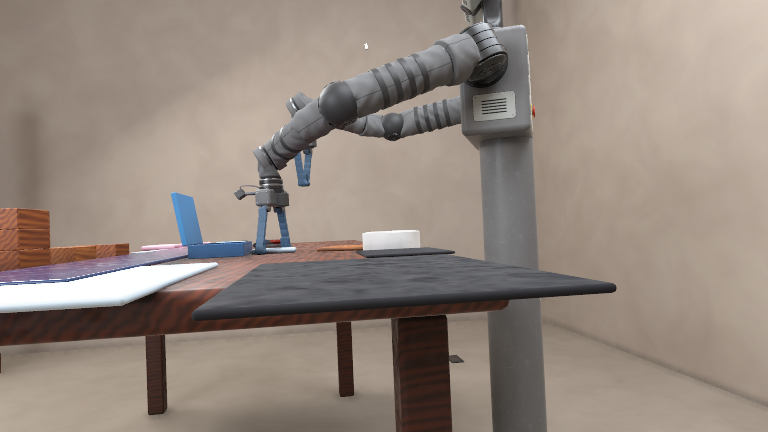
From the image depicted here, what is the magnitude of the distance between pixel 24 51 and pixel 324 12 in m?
2.23

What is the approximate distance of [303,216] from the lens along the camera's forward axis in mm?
3897

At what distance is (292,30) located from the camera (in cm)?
392.5

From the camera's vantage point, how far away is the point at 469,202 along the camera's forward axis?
4103mm

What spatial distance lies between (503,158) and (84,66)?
3595 millimetres

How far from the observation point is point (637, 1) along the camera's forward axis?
8.851ft

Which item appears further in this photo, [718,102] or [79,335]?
[718,102]

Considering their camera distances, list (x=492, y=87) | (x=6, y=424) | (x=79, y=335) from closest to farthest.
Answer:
(x=79, y=335) < (x=492, y=87) < (x=6, y=424)

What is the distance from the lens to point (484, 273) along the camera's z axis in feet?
1.65

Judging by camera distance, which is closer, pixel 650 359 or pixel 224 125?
pixel 650 359

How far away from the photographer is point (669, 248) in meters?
2.53

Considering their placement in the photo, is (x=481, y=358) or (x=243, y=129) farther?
(x=243, y=129)

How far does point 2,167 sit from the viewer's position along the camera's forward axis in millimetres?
3585

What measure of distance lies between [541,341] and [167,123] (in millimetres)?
3345

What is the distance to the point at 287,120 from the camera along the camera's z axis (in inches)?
153.51

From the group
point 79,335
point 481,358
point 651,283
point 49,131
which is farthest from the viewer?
point 49,131

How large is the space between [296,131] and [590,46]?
2.65 m

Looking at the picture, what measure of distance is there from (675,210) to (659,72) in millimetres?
717

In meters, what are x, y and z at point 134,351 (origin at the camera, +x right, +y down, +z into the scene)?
(-1.756, 0.954, 3.482)

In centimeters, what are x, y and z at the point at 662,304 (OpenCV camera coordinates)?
(146.2, 46.5, 259.8)

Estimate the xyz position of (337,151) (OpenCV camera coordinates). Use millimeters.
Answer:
(-371, -515, 3951)

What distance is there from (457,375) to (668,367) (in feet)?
3.59

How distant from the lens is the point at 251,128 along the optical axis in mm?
3856
